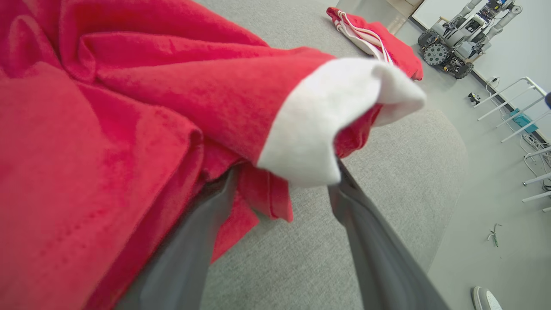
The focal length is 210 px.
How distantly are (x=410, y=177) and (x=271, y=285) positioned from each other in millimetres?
198

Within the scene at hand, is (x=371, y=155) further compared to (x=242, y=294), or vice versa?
(x=371, y=155)

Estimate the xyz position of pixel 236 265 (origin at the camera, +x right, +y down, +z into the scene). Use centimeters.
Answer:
(-2.0, 6.2, 11.0)

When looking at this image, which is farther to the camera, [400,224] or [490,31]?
[490,31]

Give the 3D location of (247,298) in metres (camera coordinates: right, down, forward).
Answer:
(-0.014, 0.077, 0.105)

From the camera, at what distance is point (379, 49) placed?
0.345 metres

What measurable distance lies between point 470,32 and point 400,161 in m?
3.031

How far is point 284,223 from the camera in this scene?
0.434 feet

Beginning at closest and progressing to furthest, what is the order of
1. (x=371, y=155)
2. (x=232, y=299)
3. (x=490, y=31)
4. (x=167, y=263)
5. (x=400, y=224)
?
1. (x=167, y=263)
2. (x=232, y=299)
3. (x=400, y=224)
4. (x=371, y=155)
5. (x=490, y=31)

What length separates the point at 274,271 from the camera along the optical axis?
11.7 cm

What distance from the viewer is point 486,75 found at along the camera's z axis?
255.4 cm

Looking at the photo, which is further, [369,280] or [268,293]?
[268,293]

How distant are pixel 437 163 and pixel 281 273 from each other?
10.87 inches

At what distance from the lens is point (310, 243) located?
13.5 cm

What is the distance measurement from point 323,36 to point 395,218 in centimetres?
27.8

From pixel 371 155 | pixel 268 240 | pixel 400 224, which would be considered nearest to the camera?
pixel 268 240

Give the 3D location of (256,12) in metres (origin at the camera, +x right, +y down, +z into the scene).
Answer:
(-0.024, -0.179, 0.274)

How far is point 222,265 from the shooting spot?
107 millimetres

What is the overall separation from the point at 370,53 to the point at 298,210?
31.8 cm

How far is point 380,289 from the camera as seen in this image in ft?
0.183

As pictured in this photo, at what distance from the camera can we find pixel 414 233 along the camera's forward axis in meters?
0.194

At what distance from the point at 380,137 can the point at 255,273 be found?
19.6 cm

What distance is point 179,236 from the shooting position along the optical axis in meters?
0.063
